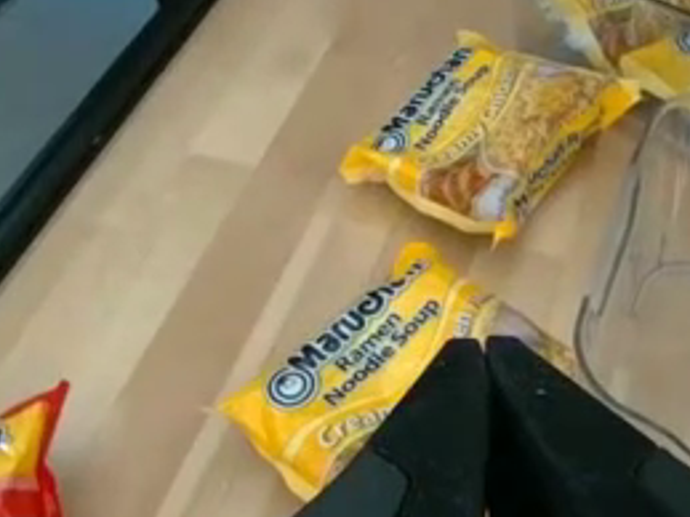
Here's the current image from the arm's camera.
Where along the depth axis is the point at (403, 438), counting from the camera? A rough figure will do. ~3 inches
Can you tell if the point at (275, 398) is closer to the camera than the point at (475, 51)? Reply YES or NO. YES
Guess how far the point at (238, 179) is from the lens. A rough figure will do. ~20 inches
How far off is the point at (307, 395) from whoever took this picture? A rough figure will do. ~15 inches
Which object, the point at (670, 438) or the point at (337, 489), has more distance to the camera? the point at (670, 438)
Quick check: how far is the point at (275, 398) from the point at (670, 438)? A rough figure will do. ~7 inches
